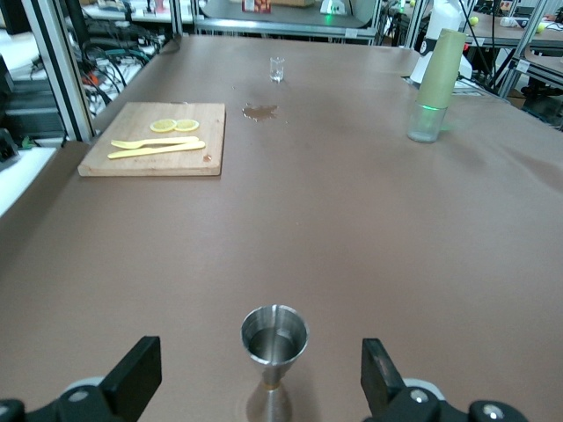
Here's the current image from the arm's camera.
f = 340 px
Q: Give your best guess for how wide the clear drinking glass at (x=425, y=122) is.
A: approx. 71mm
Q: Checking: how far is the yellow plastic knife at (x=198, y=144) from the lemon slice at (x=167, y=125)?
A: approx. 122mm
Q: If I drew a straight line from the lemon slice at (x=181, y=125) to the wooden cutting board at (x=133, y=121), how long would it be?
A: approx. 110mm
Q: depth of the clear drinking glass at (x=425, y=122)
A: approx. 779mm
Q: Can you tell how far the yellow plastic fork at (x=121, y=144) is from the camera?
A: approx. 642mm
